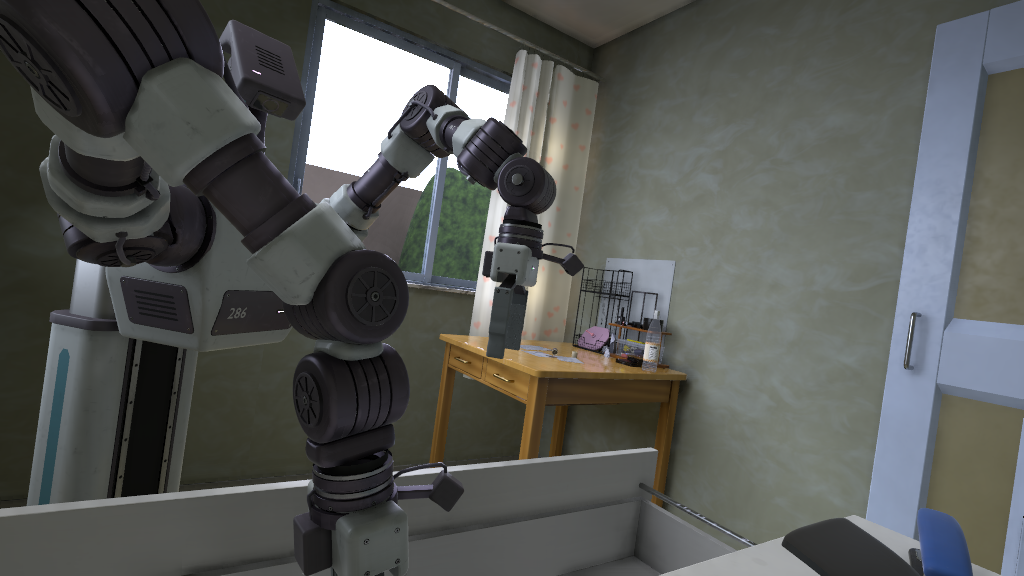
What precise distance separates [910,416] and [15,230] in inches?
115.91

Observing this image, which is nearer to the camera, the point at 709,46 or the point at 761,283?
the point at 761,283

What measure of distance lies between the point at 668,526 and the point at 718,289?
1487 millimetres

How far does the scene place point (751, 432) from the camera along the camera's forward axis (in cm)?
192.5

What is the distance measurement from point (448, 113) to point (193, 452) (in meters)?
1.960

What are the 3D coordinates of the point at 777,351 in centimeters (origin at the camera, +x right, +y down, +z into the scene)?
(100.9, 24.1, 187.8)

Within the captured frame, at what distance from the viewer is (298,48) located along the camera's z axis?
2114 millimetres

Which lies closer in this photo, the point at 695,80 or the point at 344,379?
the point at 344,379

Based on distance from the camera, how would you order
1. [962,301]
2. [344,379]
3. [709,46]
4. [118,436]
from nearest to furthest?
1. [344,379]
2. [118,436]
3. [962,301]
4. [709,46]

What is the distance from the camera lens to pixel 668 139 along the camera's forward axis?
95.91 inches

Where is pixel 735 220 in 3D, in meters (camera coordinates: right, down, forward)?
(0.943, -0.285, 2.086)

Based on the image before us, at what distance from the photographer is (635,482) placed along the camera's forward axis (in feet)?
2.884

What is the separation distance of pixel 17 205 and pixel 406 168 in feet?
5.529

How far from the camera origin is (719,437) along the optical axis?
2033 millimetres

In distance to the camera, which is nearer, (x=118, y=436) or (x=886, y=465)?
(x=118, y=436)

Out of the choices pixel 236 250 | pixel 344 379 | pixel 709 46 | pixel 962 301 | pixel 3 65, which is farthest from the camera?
pixel 709 46

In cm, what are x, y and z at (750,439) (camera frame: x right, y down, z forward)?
(92.9, 59.0, 192.5)

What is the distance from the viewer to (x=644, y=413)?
7.761 feet

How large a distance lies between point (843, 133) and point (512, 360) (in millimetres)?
1448

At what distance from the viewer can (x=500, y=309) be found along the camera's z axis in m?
0.640

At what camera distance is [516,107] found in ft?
8.371

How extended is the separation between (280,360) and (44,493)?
147.2 cm

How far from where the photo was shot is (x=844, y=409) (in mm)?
1671
